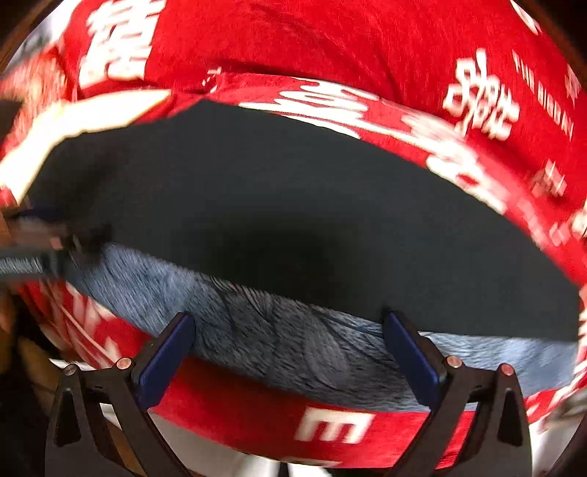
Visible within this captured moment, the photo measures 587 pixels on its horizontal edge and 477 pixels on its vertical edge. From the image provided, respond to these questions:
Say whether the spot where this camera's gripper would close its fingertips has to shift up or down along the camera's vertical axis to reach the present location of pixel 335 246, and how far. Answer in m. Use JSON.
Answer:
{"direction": "up", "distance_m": 0.038}

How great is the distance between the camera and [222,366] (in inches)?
4.10

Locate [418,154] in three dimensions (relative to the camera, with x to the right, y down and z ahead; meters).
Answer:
(0.150, -0.109, 0.212)

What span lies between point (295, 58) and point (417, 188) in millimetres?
360

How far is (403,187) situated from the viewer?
14.1cm

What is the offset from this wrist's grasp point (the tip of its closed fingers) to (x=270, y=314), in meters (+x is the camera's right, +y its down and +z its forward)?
(-0.010, -0.005, -0.022)

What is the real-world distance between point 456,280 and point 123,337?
23.1 cm

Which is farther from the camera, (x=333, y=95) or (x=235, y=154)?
(x=333, y=95)

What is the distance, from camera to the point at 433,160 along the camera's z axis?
8.23 inches

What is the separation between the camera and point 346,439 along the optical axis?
103 mm

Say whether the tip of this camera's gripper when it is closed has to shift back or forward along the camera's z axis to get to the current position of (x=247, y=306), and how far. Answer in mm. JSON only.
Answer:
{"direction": "back", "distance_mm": 21}

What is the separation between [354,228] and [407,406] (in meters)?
0.11

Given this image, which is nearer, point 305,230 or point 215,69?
point 305,230

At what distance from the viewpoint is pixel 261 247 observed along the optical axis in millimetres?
122

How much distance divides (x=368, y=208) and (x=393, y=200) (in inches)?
0.85

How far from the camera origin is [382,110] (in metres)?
0.30

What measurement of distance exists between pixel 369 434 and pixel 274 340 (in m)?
0.10

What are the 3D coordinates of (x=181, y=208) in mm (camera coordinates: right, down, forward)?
(-70, -27, 134)

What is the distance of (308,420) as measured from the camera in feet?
0.35

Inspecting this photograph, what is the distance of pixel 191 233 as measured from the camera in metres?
0.13

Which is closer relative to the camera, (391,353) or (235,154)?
(391,353)

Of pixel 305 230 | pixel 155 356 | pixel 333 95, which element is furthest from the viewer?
pixel 333 95

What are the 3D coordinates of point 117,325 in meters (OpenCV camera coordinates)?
(-0.125, 0.056, 0.124)

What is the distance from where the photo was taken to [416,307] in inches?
4.23

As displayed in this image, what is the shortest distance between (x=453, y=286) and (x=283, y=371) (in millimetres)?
112

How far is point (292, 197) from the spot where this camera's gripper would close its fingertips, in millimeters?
68

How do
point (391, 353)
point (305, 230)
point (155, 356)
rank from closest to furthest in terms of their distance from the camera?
point (155, 356), point (391, 353), point (305, 230)
